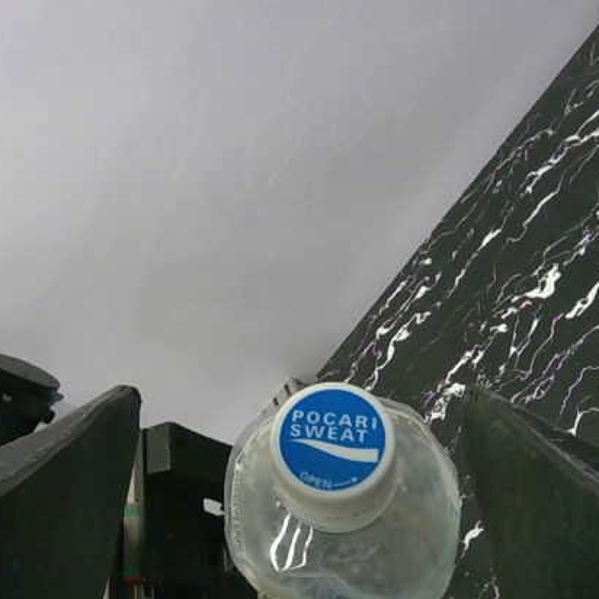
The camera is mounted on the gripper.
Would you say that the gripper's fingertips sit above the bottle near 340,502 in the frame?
yes
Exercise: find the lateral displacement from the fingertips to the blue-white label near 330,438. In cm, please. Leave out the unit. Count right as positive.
0.7
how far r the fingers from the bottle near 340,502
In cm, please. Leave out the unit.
3.0
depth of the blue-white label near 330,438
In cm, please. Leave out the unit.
13.1
